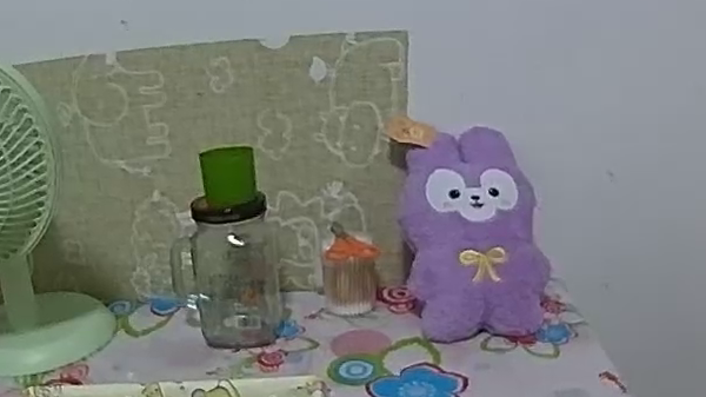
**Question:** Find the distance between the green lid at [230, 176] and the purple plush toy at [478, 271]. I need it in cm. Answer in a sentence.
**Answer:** The purple plush toy at [478, 271] lies at a distance from the green lid at [230, 176] of about 24.7 centimetres.

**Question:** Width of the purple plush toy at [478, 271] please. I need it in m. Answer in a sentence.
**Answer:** To fit around the purple plush toy at [478, 271], the fingers should spread 0.122 metres.

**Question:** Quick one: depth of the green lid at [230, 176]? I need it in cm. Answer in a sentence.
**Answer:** From the viewpoint of this photo, the green lid at [230, 176] is 66.0 centimetres away.

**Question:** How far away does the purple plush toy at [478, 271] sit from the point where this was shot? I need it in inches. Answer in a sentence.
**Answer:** Along the camera's viewing axis, the purple plush toy at [478, 271] is 26.4 inches out.

